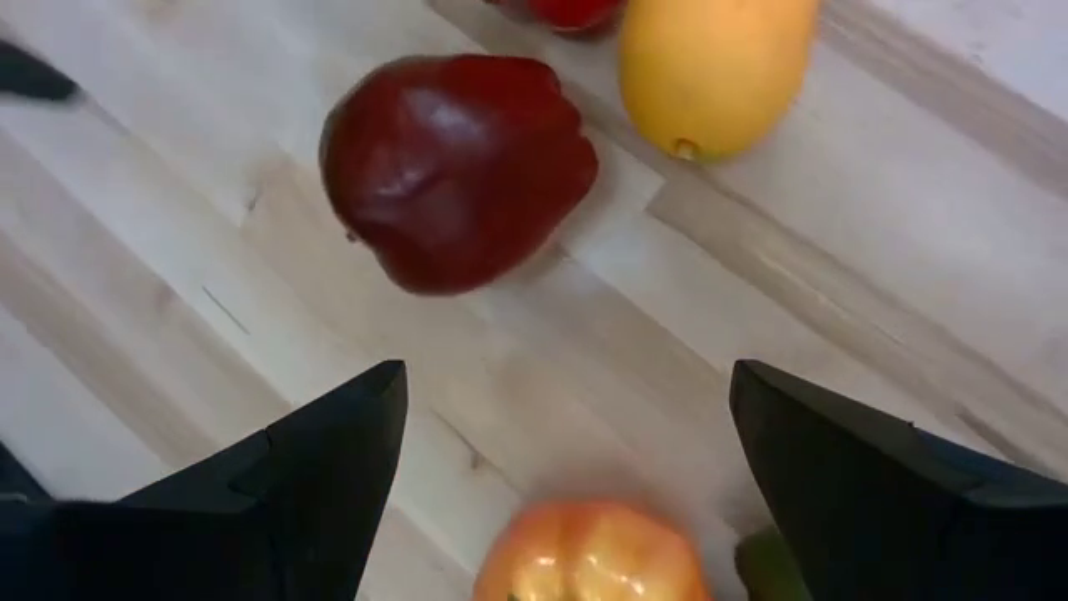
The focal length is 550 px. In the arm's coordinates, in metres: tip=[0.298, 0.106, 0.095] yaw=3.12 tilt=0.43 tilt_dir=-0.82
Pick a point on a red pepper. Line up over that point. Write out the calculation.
Red pepper: at (458, 157)
Where the gripper would land: (642, 331)
Offset right in the picture: about -0.046 m
Offset up in the picture: about 0.056 m
Picture right, in the arm's axes = (cos(yaw), sin(yaw)) = (cos(3.12), sin(3.12)) = (-1.000, 0.022)
Picture up, in the arm's axes = (-sin(yaw), cos(yaw)) = (-0.022, -1.000)
Move = offset right * picture right + offset up * picture up = -0.046 * (-1.000, 0.022) + 0.056 * (-0.022, -1.000) = (0.045, -0.057) m
New position = tip + move = (0.298, 0.106) + (0.045, -0.057) = (0.343, 0.049) m
Length of the move = sqrt(0.045^2 + (-0.057)^2) = 0.073 m
Already lined up (within 0.02 m)? 0.073 >= 0.02, so no
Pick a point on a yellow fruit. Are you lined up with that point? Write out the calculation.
Yellow fruit: at (713, 52)
Where the gripper would land: (642, 331)
Offset right in the picture: about 0.023 m
Offset up in the picture: about 0.083 m
Picture right, in the arm's axes = (cos(yaw), sin(yaw)) = (cos(3.12), sin(3.12)) = (-1.000, 0.022)
Picture up, in the arm's axes = (-sin(yaw), cos(yaw)) = (-0.022, -1.000)
Move = offset right * picture right + offset up * picture up = 0.023 * (-1.000, 0.022) + 0.083 * (-0.022, -1.000) = (-0.025, -0.082) m
New position = tip + move = (0.298, 0.106) + (-0.025, -0.082) = (0.273, 0.024) m
Length of the move = sqrt((-0.025)^2 + (-0.082)^2) = 0.086 m
Lined up (within 0.02 m)? 0.086 >= 0.02, so no
